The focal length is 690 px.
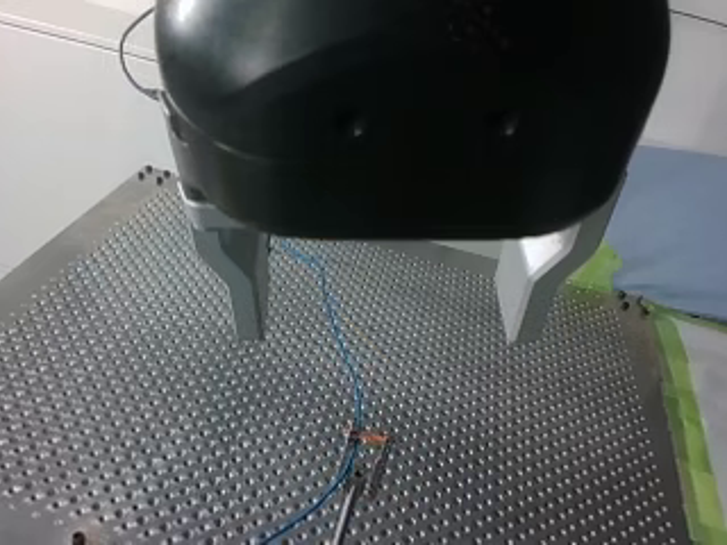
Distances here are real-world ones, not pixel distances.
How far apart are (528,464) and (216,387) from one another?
13.10 inches

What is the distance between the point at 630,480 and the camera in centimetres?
72.9

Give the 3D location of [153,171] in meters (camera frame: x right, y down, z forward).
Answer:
(-0.340, -0.163, 1.110)

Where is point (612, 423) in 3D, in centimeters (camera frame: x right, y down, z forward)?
(28.5, 17.4, 80.3)

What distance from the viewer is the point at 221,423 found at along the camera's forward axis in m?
0.671

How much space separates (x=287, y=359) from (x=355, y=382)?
0.082 metres

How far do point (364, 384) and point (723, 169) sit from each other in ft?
3.306

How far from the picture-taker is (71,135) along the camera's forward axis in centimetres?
165.4

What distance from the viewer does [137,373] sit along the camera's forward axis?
0.706 metres

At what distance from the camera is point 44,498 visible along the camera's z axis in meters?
0.558

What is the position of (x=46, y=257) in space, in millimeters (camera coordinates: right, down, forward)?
(-393, -18, 844)

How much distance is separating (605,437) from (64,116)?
141.4cm

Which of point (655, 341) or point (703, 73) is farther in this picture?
point (703, 73)

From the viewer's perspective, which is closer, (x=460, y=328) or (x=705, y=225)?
(x=460, y=328)

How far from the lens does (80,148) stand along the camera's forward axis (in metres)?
1.669

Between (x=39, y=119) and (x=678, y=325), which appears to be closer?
(x=678, y=325)

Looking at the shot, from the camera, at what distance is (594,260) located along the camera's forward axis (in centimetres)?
109.5

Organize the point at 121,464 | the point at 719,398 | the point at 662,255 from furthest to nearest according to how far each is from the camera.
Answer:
the point at 662,255 > the point at 719,398 > the point at 121,464

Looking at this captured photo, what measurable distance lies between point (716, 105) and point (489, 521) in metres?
1.109

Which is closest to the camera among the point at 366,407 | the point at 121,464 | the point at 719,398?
the point at 121,464

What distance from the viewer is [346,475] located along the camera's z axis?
64.9 centimetres

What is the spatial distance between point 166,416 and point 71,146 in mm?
1219

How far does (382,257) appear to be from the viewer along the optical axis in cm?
102.2
